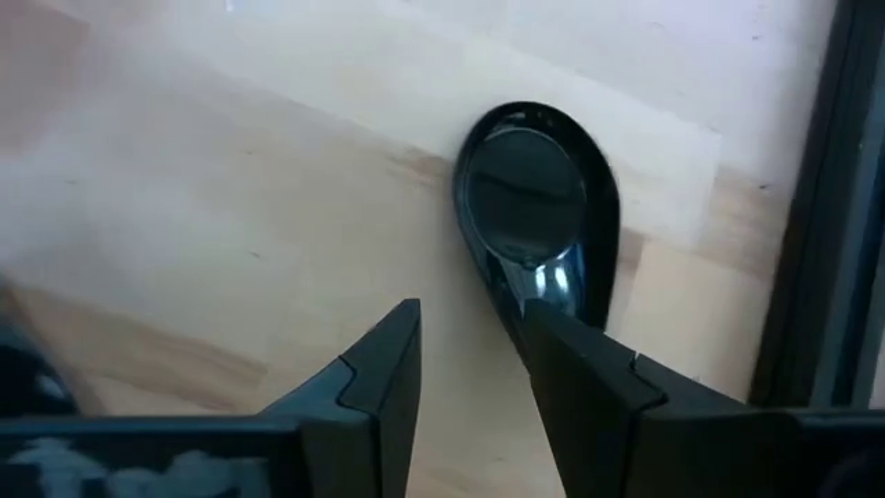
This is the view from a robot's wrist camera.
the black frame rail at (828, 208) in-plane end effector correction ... 5 in to the right, 1 in up
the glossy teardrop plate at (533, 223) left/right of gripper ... right
